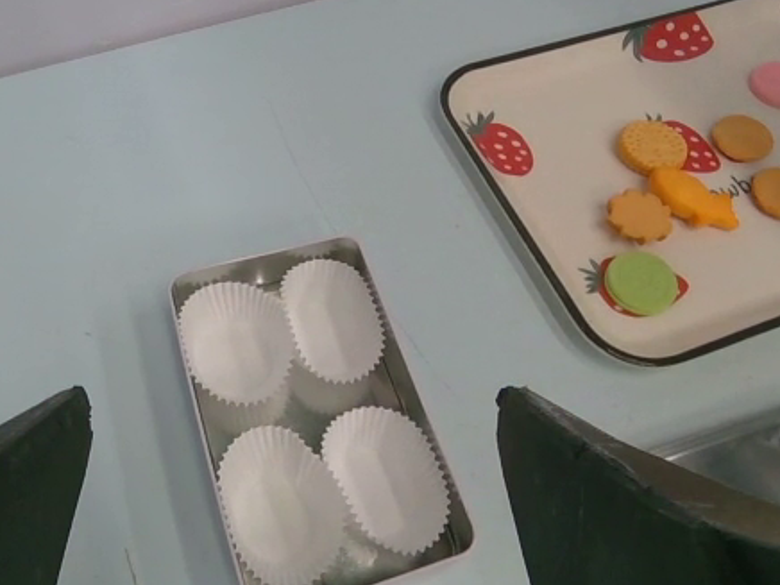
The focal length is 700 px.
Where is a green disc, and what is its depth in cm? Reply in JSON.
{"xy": [641, 283], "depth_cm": 44.3}
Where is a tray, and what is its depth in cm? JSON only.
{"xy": [566, 97], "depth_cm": 52.9}
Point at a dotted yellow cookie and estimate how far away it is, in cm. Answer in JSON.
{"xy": [648, 145], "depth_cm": 49.3}
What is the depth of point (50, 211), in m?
0.470
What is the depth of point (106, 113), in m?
0.513
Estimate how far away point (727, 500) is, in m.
0.087
